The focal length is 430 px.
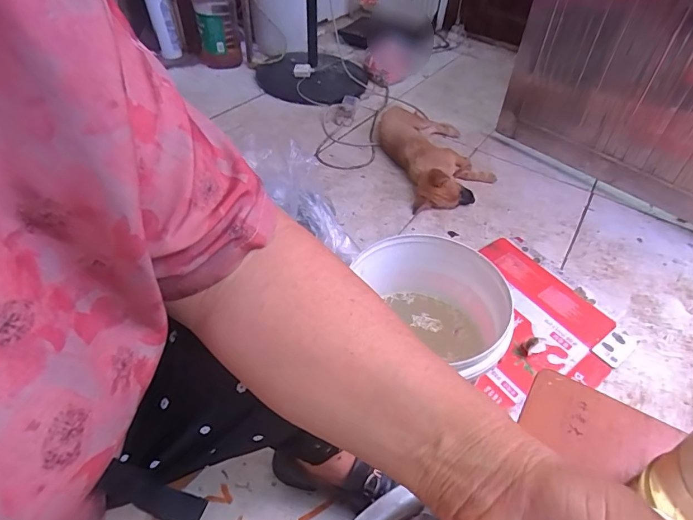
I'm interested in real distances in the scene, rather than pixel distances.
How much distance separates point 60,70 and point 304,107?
1571 mm

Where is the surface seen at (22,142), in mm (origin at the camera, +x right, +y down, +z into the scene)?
(-120, -44, 173)

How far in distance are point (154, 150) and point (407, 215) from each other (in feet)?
3.42

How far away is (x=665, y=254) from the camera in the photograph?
43.41 inches

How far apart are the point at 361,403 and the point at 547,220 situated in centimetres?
113.8

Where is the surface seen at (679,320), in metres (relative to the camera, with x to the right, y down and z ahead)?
(0.796, 0.145, 0.945)

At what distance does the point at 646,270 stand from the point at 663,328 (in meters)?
0.20

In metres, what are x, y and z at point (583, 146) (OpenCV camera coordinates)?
(0.757, -0.362, 1.292)

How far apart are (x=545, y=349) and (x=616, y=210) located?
674mm

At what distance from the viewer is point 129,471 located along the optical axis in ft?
1.03

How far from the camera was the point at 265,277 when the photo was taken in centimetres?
25.7

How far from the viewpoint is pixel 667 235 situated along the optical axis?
1.17 metres

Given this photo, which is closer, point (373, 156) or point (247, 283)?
point (247, 283)

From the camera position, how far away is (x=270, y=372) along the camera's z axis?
0.816 ft

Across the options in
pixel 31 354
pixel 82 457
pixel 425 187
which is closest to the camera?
pixel 31 354

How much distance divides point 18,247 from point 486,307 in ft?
2.12

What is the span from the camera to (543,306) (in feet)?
3.18

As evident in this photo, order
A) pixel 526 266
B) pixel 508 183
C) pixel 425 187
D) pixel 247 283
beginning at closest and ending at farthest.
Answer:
pixel 247 283 → pixel 526 266 → pixel 425 187 → pixel 508 183

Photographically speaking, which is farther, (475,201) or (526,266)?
(475,201)

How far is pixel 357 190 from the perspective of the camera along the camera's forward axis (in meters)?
1.30

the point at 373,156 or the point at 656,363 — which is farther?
the point at 373,156

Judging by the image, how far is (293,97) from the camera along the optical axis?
5.497 ft

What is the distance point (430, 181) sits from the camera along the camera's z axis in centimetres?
119.2
